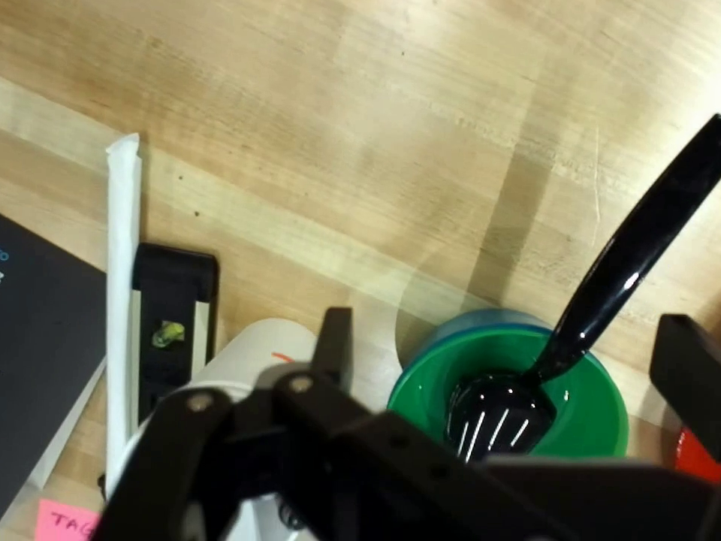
**Which lies at the greater depth: the spot at [135, 369] or the spot at [546, 40]?**
Of the two, the spot at [135, 369] and the spot at [546, 40], the farther is the spot at [135, 369].

**What's the distance to the spot at [587, 365] from the camera position? [centimetres]**
Looking through the camera, the spot at [587, 365] is about 26.1 cm away.

**quick q: the spot at [39, 318] under 50 cm from the cam?**
Yes.

**Need depth of the spot at [466, 410] from the camera. [centimetres]**
Relative to the camera, the spot at [466, 410] sits at a depth of 28.6 cm.

**What is the direct line distance between the spot at [544, 377] and the spot at [466, 410]? [centimetres]**
The distance separating the spot at [544, 377] and the spot at [466, 410] is roughly 4.8 cm.

**Camera distance of the spot at [544, 377]? [centimetres]**
From the lens, the spot at [544, 377] is about 25.9 cm away.

**I'm checking: the spot at [275, 282] further than 70 cm from the camera?**
No.

